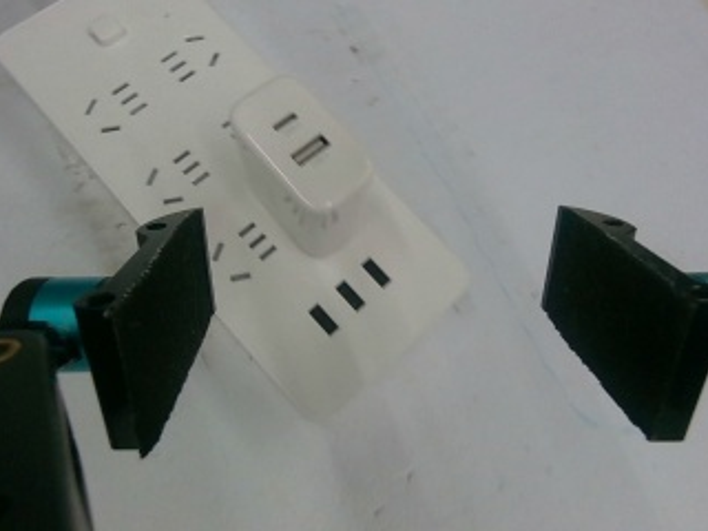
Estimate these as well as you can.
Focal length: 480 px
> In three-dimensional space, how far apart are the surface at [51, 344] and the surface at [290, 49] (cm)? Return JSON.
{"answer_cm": 21.5}
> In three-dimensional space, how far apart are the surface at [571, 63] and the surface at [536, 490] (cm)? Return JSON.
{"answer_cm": 21.9}
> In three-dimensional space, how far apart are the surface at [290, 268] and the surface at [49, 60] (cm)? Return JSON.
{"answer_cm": 13.9}
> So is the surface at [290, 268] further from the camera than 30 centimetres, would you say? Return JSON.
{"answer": false}
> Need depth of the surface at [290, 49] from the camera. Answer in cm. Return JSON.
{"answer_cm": 25.1}
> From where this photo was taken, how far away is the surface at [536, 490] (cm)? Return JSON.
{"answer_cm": 20.3}
